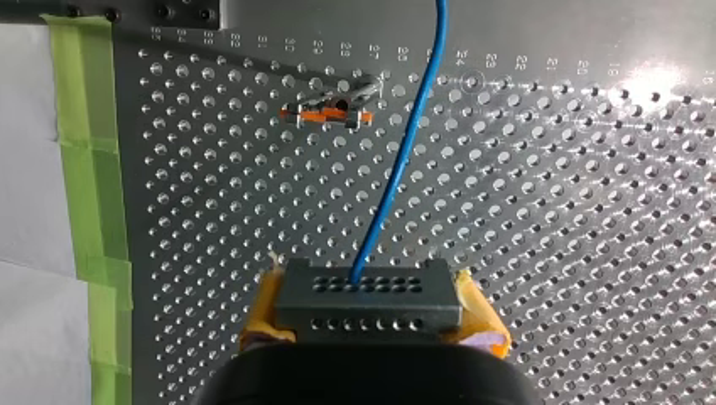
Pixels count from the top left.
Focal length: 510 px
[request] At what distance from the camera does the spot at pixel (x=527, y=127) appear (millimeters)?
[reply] 356
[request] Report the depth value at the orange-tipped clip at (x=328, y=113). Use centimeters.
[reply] 21
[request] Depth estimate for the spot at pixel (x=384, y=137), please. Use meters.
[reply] 0.37
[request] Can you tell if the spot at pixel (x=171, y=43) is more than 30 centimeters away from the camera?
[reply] yes
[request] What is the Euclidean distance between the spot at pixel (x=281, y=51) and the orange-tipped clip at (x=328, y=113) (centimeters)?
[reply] 18
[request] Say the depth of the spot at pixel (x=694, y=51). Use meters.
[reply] 0.33
